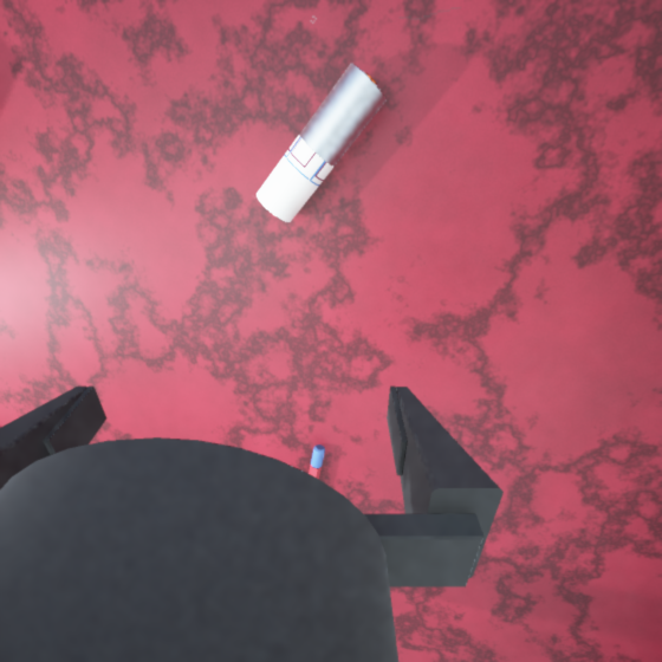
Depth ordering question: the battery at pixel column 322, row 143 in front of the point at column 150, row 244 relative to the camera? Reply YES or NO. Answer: YES.
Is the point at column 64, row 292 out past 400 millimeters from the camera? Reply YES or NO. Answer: NO.
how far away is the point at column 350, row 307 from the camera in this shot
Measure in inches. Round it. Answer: Maybe 8 inches.
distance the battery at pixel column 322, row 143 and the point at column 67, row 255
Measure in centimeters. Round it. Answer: ~18 centimeters
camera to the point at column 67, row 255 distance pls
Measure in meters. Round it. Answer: About 0.24 meters.
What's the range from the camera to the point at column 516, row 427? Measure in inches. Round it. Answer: About 8 inches.
